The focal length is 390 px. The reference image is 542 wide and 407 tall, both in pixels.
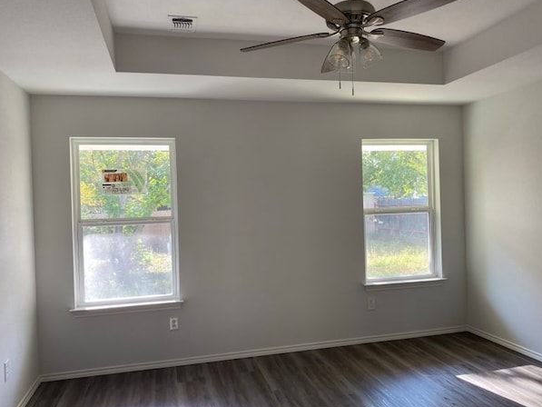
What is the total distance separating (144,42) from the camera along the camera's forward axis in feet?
9.00

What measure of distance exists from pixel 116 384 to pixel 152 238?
122cm

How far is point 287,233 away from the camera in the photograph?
370 cm

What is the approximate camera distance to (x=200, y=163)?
3.51m

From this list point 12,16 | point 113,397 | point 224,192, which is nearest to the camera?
point 12,16

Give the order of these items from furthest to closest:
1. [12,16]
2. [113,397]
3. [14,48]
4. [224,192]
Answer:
[224,192] > [113,397] > [14,48] > [12,16]

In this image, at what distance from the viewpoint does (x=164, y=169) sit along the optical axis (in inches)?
139

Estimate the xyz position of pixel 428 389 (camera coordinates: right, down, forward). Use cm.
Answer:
(119, 139, 291)

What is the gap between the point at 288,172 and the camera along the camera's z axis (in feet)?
12.1

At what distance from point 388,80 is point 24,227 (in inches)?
122

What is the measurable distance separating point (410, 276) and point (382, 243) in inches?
18.8

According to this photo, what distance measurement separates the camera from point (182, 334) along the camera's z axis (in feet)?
11.3

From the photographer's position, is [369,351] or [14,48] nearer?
[14,48]

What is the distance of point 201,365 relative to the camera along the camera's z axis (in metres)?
3.42

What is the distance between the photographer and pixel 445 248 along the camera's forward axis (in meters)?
4.11

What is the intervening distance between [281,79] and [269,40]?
0.96 ft

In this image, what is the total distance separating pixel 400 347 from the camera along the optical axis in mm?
3747

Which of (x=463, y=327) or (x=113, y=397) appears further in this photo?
(x=463, y=327)

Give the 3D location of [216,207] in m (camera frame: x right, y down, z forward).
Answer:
(-0.50, 0.04, 3.54)

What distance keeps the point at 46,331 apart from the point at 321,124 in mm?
3031

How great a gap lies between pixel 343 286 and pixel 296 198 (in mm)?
995

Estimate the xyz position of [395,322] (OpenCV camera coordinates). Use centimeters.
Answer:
(127, 121, 397)

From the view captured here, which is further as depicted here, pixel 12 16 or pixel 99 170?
pixel 99 170
